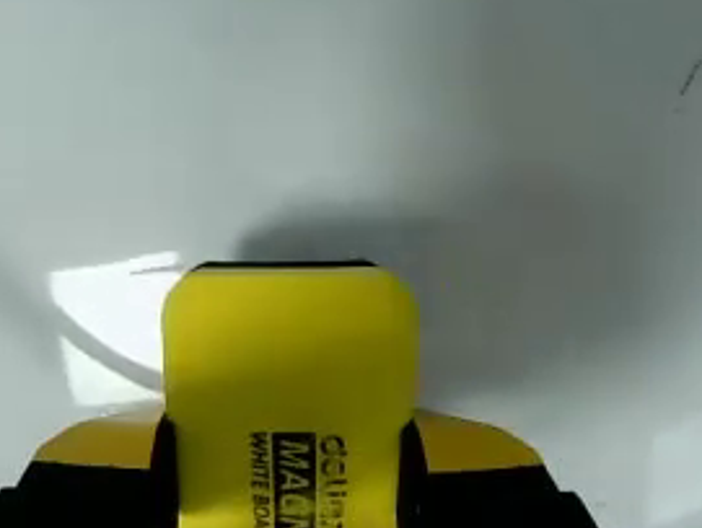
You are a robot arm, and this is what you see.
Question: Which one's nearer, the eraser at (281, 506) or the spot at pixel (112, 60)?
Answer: the eraser at (281, 506)

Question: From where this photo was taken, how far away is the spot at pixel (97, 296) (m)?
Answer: roughly 0.14 m

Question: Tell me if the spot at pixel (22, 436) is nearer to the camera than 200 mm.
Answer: yes

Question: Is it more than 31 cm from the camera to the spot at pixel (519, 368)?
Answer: no

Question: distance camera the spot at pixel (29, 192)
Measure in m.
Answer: roughly 0.14 m

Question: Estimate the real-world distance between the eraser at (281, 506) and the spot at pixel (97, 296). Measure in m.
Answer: roughly 0.08 m

